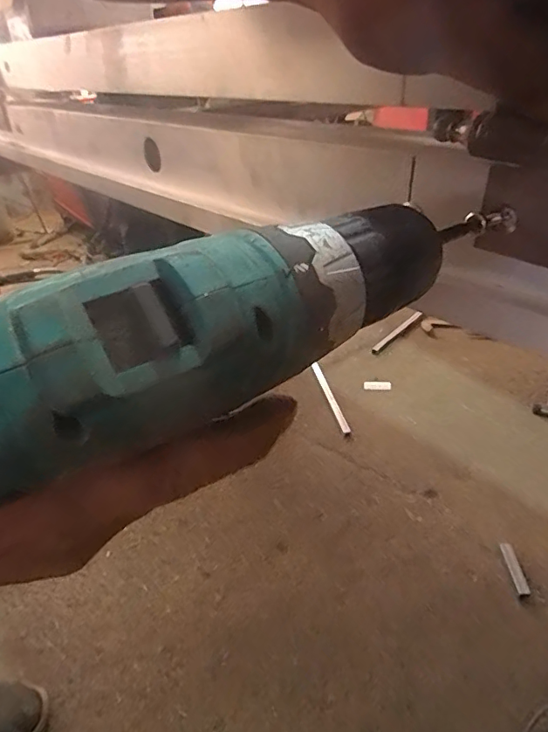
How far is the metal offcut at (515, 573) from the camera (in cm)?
97.4
